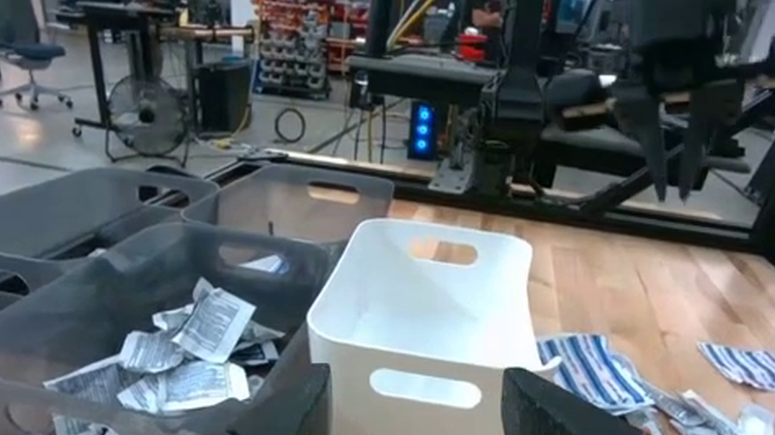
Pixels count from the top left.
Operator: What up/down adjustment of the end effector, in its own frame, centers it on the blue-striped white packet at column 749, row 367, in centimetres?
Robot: down: 14.8
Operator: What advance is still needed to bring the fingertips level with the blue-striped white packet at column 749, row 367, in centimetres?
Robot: 29.4
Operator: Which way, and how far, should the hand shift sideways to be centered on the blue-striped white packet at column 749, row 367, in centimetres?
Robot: right: 30.1
